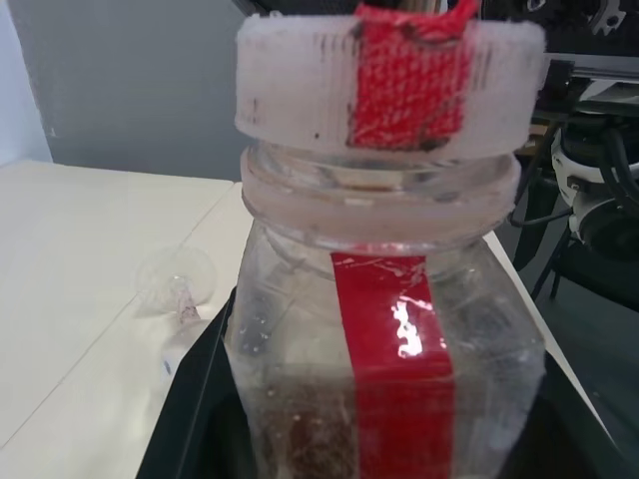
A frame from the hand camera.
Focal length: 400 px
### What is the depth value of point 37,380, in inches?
11.2

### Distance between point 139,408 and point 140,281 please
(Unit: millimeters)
147

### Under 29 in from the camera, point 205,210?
yes

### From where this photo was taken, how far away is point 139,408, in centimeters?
27.0

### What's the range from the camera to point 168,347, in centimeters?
28.7

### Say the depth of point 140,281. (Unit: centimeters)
38.4

